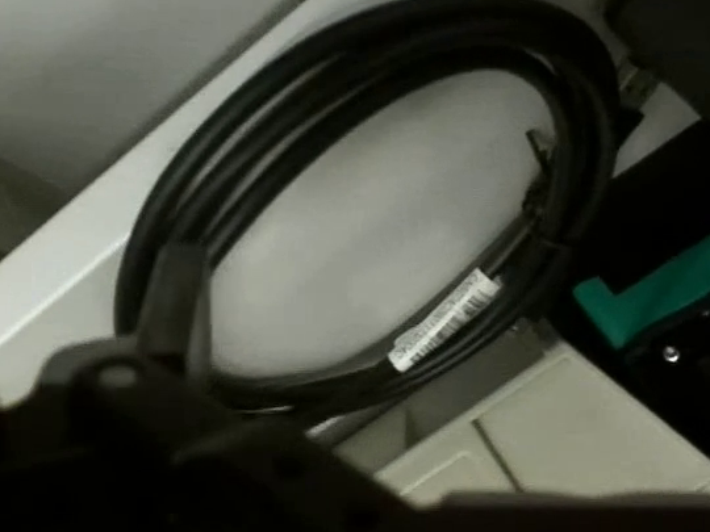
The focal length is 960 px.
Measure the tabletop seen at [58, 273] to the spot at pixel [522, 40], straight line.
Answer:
109 millimetres
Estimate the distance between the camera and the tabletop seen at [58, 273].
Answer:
205 millimetres
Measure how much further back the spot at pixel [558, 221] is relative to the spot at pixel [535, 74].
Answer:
51 millimetres
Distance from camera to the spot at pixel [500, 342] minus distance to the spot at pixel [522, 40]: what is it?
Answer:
127 millimetres
